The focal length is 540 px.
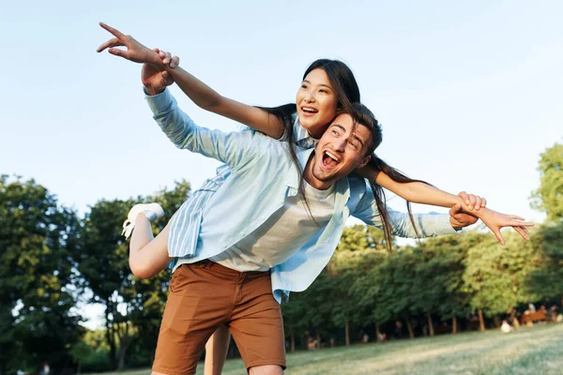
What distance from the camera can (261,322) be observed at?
319 centimetres

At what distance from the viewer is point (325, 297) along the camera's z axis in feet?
115

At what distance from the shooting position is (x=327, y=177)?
10.0ft

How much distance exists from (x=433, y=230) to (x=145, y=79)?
199 cm

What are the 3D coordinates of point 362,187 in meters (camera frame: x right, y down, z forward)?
(0.52, 0.00, 3.47)

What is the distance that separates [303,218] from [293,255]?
0.43 metres

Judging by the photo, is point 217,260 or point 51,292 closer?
point 217,260

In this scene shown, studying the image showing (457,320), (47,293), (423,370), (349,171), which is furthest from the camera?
(457,320)

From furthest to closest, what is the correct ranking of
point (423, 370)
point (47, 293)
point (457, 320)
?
point (457, 320), point (47, 293), point (423, 370)

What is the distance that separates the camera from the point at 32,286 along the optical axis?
26094 mm

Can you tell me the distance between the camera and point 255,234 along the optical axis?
3088mm

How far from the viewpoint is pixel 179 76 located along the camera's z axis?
2.66 meters

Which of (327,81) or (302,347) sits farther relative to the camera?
(302,347)

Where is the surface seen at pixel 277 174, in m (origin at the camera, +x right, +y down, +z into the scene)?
(-0.02, -0.07, 3.04)

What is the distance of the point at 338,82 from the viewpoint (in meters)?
3.13

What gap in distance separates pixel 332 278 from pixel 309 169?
3255 cm

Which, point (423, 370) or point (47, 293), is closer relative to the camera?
point (423, 370)

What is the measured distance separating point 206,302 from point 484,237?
30.3m

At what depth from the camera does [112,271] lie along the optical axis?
96.8ft

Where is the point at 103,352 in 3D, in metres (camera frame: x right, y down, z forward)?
(-12.57, 11.64, 38.34)

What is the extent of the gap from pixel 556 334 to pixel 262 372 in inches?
526

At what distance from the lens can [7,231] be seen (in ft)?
83.5

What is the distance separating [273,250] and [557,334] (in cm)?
1331
